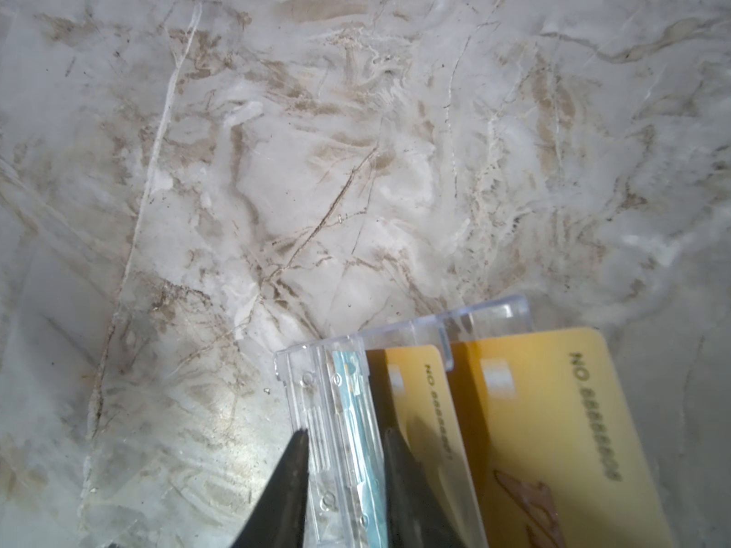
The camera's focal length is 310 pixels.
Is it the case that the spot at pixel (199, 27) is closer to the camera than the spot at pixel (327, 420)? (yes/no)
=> no
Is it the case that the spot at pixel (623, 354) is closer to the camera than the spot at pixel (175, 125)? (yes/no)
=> yes
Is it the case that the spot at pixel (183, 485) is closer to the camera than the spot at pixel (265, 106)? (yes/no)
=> yes
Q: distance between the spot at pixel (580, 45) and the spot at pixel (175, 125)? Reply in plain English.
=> About 0.27m apart.
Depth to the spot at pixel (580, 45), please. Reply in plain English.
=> It's 0.19m away.
